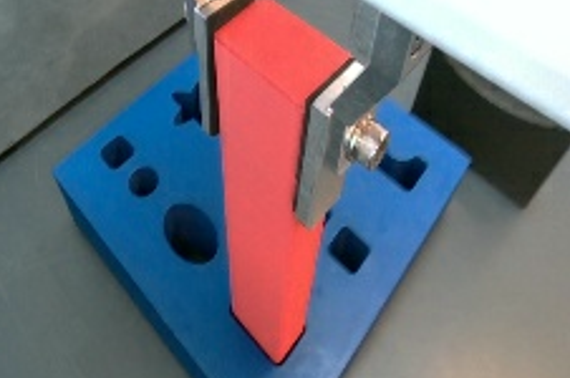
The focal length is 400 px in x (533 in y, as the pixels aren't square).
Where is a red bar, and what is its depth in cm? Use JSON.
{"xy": [271, 61], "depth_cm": 12.9}
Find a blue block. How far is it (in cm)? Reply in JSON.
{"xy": [382, 223], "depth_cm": 27.8}
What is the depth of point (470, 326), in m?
0.30
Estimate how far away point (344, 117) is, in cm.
11.3
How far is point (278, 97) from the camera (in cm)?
12.5
